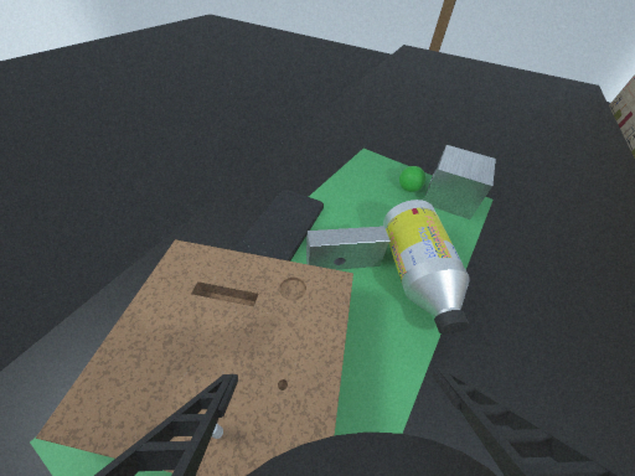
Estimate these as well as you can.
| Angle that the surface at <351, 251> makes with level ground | 89° |
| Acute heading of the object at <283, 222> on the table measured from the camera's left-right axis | 67° |
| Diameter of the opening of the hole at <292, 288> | 3 centimetres |
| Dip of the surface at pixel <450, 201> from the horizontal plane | 90° |
